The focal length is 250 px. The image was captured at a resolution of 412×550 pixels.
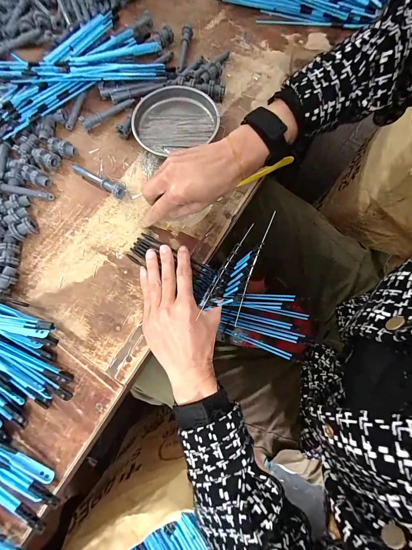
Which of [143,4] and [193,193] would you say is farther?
[143,4]

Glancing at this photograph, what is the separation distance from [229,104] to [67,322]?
42.1cm

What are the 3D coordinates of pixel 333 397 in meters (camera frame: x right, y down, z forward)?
(0.159, 0.153, 0.312)

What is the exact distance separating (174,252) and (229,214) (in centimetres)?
9.6

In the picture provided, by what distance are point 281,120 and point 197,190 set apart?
0.121 metres

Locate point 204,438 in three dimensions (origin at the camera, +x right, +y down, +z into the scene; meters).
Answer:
(-0.002, 0.169, 0.259)

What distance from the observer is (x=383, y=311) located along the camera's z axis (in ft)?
0.782

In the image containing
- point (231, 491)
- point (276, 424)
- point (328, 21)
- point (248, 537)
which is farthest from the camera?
point (328, 21)

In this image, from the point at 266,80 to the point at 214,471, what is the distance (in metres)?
0.572

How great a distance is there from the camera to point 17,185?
36.1cm

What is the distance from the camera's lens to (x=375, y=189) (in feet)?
1.570

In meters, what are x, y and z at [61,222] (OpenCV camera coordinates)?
(-0.209, -0.076, 0.361)

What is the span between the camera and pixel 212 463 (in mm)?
252

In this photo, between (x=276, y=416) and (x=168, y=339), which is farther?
(x=276, y=416)

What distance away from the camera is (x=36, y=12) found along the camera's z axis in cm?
46.0

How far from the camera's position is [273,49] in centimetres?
45.4

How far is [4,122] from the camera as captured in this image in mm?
383

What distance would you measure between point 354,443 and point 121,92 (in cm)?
54.5

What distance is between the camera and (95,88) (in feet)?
1.342

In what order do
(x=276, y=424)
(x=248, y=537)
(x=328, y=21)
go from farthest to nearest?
(x=328, y=21) > (x=276, y=424) > (x=248, y=537)

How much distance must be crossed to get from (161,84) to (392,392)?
55.5 centimetres

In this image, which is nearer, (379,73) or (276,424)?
(379,73)

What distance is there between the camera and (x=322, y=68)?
26.4 cm
